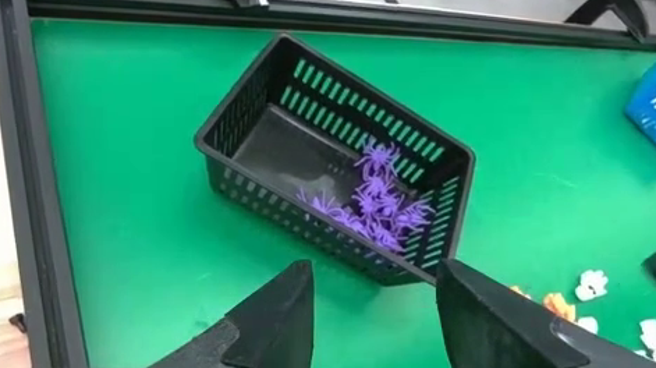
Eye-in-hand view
the black bin located at (337, 158) lateral offset from jaws = left by 9 millimeters
viewer distance to the black bin located at (337, 158) = 322 millimeters
